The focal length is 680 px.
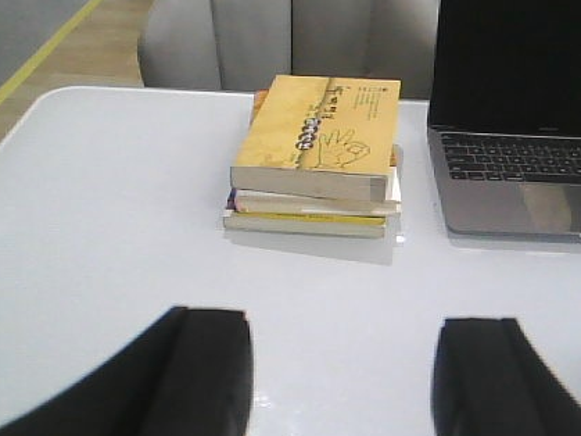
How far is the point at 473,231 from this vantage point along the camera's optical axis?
63.8 cm

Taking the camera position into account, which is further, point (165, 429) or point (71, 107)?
point (71, 107)

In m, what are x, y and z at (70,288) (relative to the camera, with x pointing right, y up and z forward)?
(-0.181, -0.057, 0.584)

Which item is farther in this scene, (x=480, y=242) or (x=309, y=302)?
(x=480, y=242)

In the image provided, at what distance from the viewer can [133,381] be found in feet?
0.302

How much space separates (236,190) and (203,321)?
53.1 centimetres

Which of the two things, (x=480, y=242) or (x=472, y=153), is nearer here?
(x=480, y=242)

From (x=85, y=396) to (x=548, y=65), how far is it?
2.545 feet

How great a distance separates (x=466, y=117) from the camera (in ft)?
2.616

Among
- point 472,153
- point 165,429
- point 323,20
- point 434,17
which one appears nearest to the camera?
point 165,429

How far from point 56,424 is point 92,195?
64.0 cm

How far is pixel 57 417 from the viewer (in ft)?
0.271

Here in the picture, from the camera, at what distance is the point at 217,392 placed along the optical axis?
0.094 metres

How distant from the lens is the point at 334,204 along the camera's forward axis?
63.4 centimetres

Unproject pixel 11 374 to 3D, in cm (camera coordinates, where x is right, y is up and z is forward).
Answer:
(-19.7, -11.1, 50.9)

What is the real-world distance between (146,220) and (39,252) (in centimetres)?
9.6

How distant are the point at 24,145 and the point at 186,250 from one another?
0.268m

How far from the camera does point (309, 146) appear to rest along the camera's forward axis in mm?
651

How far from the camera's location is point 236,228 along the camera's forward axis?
0.651 metres

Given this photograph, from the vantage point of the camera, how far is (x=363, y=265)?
60.8cm

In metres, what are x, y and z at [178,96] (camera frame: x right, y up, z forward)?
(-0.142, 0.155, 0.881)

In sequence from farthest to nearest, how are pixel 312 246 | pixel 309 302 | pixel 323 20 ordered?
pixel 323 20 → pixel 312 246 → pixel 309 302

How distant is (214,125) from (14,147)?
0.215 meters
